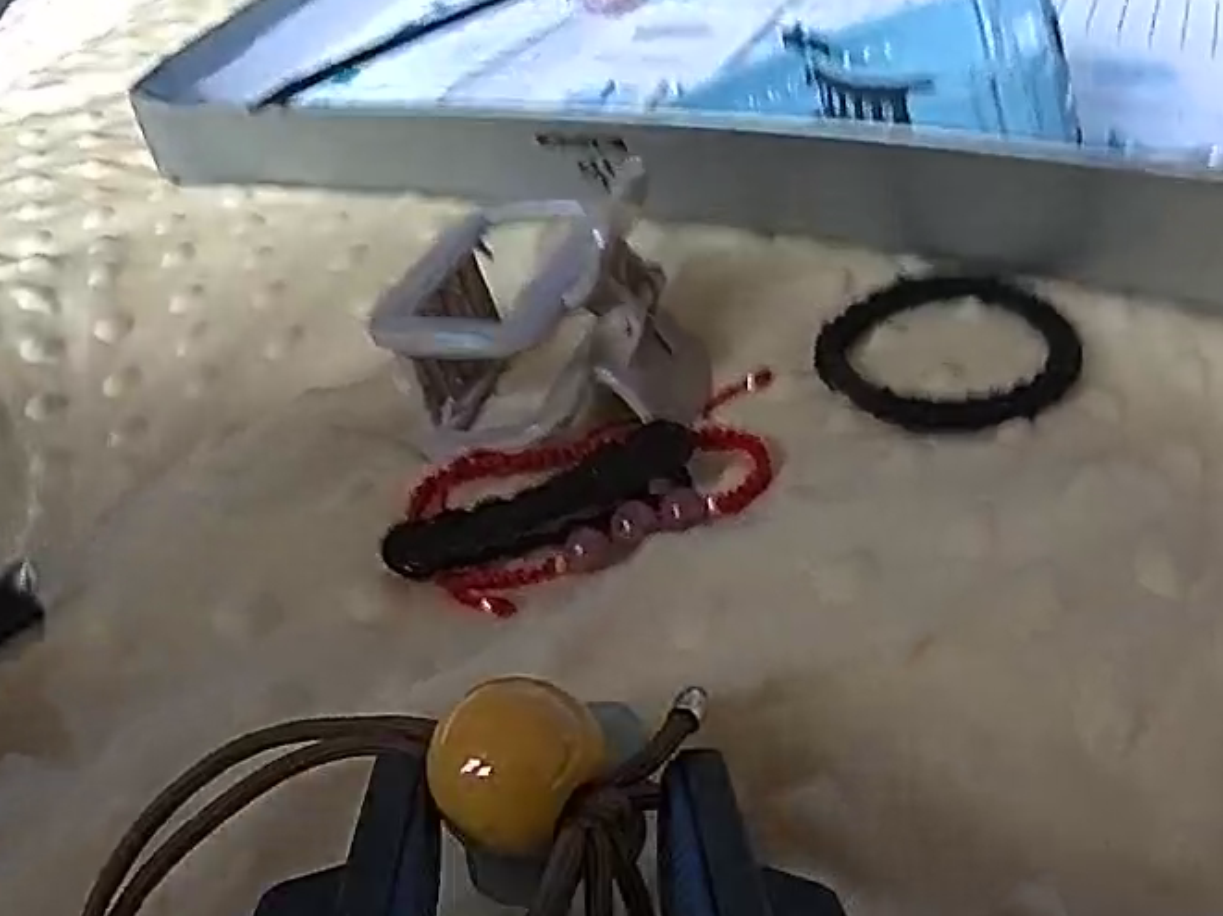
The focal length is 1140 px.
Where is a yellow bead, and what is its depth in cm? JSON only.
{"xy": [518, 750], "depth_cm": 10.7}
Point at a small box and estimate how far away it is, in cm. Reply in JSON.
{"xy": [898, 89], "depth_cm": 23.9}
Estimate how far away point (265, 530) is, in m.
0.200
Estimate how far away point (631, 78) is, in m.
0.324
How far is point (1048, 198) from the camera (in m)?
0.200
